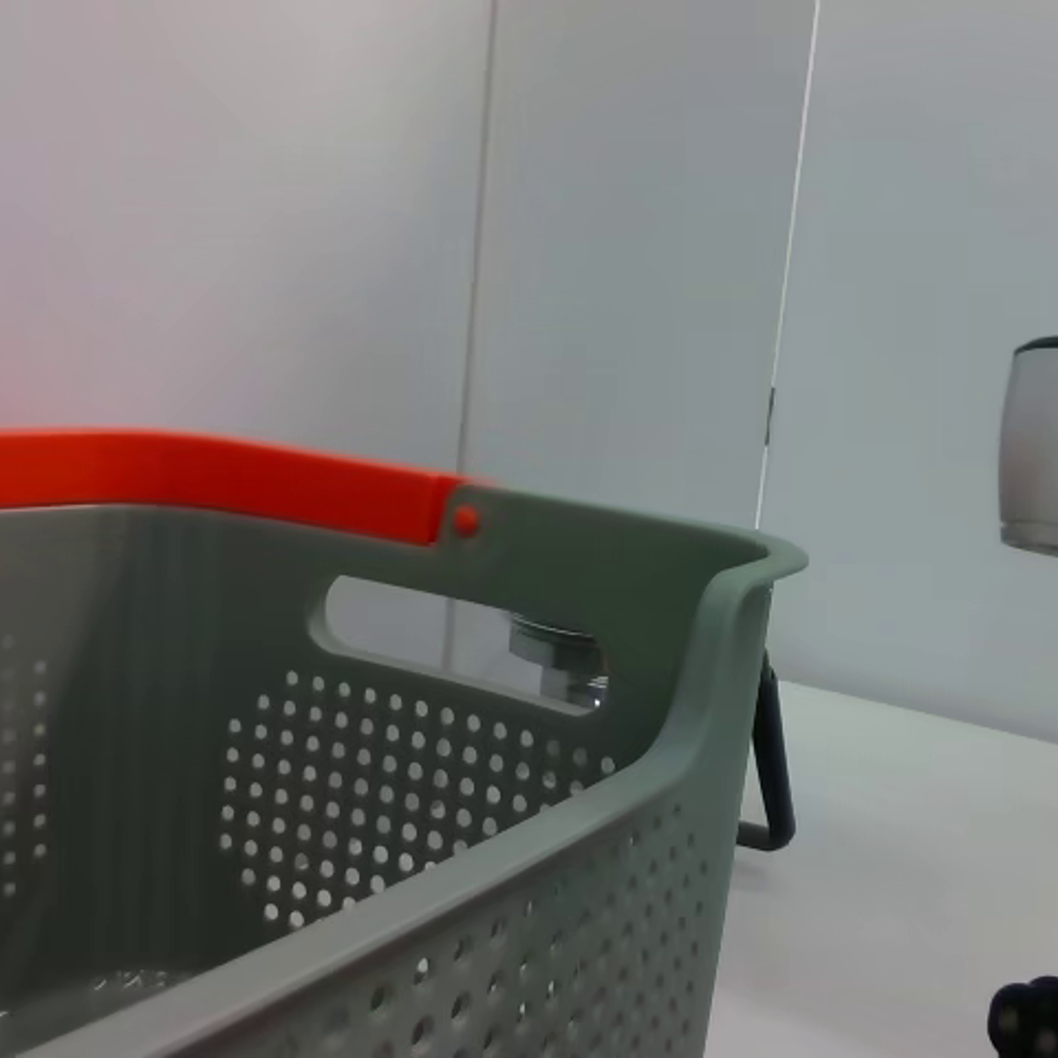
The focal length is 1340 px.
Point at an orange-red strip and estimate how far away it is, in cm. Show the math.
Location: (31, 468)
Edges: (217, 509), (222, 439)
Span in the image = √((222 − 217)² + (509 − 439)²) = 70 px
Real span ≈ 2.4 cm
Depth = focal length × real span / span in the image = 1340 × 2.4 / 70 = 45.9 cm
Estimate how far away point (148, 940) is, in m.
0.46
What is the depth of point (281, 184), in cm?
52.4
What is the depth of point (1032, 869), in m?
0.67
